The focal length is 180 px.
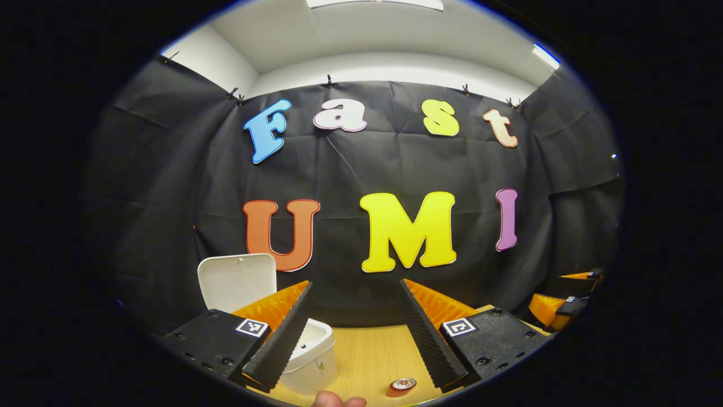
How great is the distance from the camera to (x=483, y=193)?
0.596 metres

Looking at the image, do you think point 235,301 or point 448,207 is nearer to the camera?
point 235,301

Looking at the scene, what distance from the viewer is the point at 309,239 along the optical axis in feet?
1.928

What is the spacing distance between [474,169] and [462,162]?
0.190ft

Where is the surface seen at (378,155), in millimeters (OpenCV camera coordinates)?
(68, -229, 666)

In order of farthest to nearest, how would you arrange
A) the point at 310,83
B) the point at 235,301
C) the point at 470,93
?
the point at 310,83 → the point at 470,93 → the point at 235,301

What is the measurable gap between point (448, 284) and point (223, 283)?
67.8cm

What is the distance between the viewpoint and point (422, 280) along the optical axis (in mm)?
564

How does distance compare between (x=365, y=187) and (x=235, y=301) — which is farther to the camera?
(x=365, y=187)

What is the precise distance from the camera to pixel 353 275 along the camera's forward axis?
0.564 meters

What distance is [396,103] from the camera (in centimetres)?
73.4

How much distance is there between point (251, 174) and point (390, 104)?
2.437 ft

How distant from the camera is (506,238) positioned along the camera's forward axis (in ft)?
1.835

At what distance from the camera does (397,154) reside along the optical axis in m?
0.668

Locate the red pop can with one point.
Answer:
(402,385)

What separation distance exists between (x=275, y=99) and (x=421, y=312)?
1131 mm

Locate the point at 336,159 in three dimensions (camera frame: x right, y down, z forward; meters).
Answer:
(-0.094, -0.209, 0.665)

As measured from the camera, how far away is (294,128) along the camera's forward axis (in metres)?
0.713
